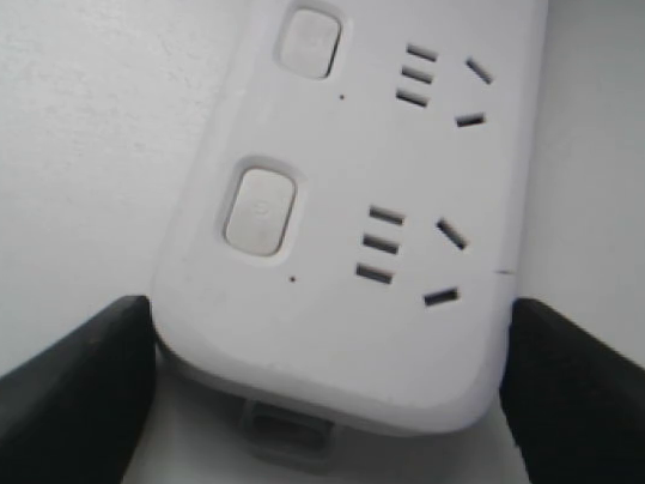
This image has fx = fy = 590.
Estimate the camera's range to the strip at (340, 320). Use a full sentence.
The strip at (340, 320) lies at roughly 101 mm from the camera.
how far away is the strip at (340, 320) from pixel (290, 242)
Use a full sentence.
Measured point to point, pixel (290, 242) and the strip at (340, 320) are 16 mm apart.
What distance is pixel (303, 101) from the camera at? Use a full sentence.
The camera sees pixel (303, 101) at a depth of 113 mm.
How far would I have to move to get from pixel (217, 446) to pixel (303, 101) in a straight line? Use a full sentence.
The real-world distance between pixel (217, 446) and pixel (303, 101) is approximately 72 mm.
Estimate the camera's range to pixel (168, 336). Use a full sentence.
Pixel (168, 336) appears at a camera distance of 100 mm.
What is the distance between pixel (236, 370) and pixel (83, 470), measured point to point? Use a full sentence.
Going straight from pixel (236, 370) to pixel (83, 470) covers 30 mm.
